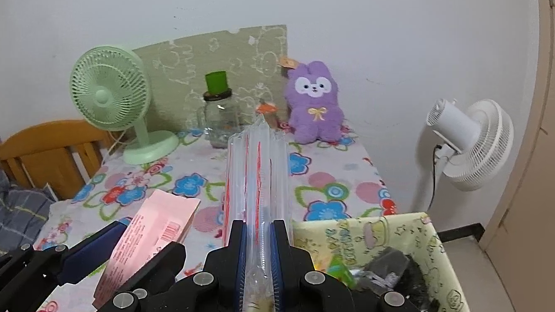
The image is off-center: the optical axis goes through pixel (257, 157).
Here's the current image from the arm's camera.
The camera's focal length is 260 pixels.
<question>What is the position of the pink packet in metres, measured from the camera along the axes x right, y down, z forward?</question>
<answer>-0.055, 0.034, 0.142</answer>
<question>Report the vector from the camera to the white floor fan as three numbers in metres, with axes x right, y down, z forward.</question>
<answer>0.582, -0.024, 0.558</answer>
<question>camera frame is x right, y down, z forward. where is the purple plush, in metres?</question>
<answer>0.131, -0.170, 0.594</answer>
